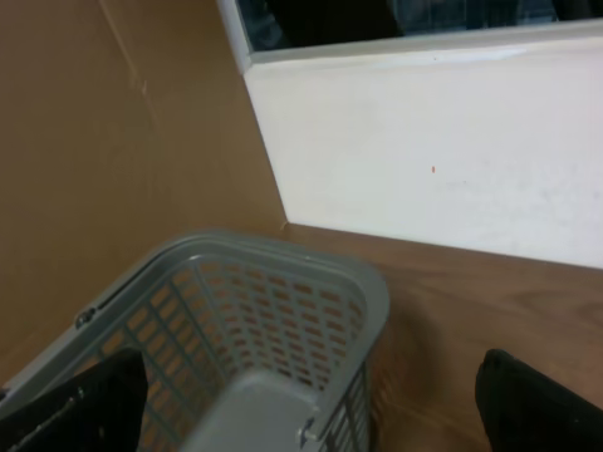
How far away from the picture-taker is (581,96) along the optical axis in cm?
53.0

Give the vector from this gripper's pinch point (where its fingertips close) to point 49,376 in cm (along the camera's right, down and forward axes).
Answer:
(-24.5, 11.2, 30.1)

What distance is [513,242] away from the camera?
70.7 cm

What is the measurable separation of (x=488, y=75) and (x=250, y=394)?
56.7 centimetres

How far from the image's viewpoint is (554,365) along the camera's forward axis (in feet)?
1.802

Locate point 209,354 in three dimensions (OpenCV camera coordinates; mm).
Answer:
(-127, 178, 564)

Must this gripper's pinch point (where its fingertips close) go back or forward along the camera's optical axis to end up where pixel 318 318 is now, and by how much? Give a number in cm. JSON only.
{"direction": "forward", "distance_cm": 36.2}

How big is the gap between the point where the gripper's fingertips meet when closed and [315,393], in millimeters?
499

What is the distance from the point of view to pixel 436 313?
66.4 cm

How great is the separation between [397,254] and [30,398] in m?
0.612

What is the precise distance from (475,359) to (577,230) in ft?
0.887

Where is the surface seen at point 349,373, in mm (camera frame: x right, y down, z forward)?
(35, 108, 298)

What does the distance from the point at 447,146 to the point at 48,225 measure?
0.587m

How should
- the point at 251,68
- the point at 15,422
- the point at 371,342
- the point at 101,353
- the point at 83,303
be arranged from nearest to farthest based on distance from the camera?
the point at 15,422 → the point at 371,342 → the point at 101,353 → the point at 83,303 → the point at 251,68

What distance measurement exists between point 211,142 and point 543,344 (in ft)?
2.013

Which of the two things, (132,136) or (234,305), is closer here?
(234,305)

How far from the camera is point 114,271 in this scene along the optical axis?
1.942 feet

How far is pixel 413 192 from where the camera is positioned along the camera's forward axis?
29.28 inches

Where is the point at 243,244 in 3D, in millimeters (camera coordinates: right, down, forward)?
(-66, 21, 465)

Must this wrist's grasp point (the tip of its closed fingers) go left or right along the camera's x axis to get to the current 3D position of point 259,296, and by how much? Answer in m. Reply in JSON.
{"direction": "left", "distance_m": 0.052}

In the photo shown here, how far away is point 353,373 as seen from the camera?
0.975ft

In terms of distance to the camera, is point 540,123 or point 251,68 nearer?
point 540,123

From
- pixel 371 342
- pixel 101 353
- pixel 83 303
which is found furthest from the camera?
pixel 83 303

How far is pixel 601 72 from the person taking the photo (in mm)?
505

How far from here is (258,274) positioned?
488 millimetres

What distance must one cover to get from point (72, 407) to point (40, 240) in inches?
20.07

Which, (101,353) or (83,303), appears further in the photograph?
(83,303)
